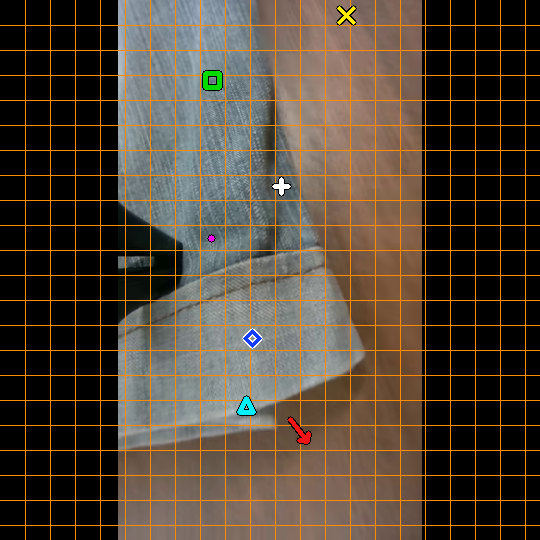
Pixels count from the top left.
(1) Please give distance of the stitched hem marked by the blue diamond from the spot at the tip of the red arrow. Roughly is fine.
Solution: Just about 4 centimetres.
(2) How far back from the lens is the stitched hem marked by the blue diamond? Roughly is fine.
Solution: 8 centimetres, roughly.
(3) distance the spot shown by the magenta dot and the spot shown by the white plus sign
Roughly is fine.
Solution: Around 3 centimetres.
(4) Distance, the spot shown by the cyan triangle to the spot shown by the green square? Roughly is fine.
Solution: Best guess: 12 centimetres.
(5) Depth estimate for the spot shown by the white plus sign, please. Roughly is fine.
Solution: It's 10 centimetres away.
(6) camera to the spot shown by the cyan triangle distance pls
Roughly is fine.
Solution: 8 centimetres, roughly.
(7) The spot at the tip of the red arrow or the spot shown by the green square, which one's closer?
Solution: The spot at the tip of the red arrow is nearer the lens.
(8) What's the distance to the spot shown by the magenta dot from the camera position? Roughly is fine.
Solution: Estimated at 9 centimetres.
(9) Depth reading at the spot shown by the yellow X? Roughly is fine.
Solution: Looks like 12 centimetres.
